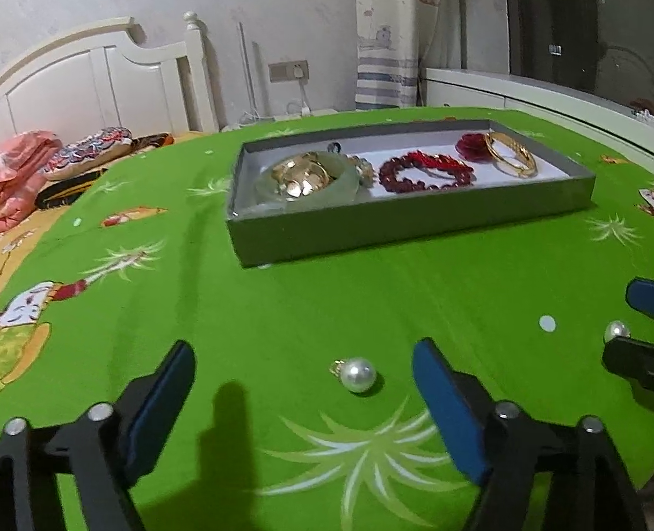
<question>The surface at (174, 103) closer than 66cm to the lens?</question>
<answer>no</answer>
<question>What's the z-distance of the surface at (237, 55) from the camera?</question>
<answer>118.0cm</answer>
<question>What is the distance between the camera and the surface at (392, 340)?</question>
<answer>14.3cm</answer>
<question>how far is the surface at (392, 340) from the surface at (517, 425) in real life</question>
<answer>7.9cm</answer>
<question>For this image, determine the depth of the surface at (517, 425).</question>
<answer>6.6cm</answer>
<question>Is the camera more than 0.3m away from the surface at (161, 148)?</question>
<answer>yes</answer>
